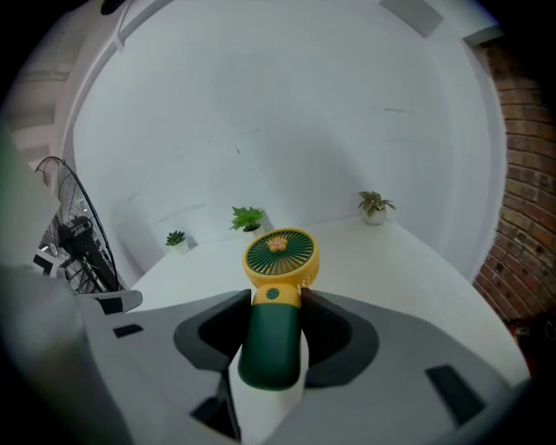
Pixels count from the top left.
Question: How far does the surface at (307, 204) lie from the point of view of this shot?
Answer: 35.3 cm

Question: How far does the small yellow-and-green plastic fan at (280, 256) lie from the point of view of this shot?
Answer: 11.1 cm

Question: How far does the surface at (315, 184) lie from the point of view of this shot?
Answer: 33.0 cm

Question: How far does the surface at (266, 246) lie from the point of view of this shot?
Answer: 12.0 cm

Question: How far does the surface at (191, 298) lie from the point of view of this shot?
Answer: 21.8 cm

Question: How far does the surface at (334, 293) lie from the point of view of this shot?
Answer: 17.4 cm

